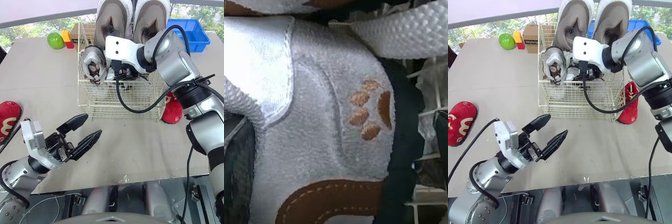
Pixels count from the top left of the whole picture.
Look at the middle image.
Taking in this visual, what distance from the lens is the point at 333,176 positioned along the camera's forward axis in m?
0.11

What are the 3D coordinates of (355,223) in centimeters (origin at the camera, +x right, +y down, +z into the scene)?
(0.5, 3.0, 11.2)

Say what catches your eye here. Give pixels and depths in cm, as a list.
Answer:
- small grey shoe (310, 154): 10.5 cm

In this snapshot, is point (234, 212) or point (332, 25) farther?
point (332, 25)

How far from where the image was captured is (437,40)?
9.4 cm

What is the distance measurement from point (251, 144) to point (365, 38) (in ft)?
0.14

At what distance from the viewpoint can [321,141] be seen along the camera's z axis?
4.13 inches

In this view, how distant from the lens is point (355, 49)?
0.363 feet

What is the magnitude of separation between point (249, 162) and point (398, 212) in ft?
0.15

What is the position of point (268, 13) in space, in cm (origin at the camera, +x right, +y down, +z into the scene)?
(-1.7, -2.5, 10.0)

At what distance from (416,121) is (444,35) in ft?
0.10

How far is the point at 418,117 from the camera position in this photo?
0.384 feet

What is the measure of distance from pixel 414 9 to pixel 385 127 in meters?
0.03

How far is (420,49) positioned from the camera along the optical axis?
3.91 inches

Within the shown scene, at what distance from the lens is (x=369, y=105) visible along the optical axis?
0.11m

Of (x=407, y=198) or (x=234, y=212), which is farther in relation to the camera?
(x=407, y=198)

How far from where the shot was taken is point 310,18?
112 mm
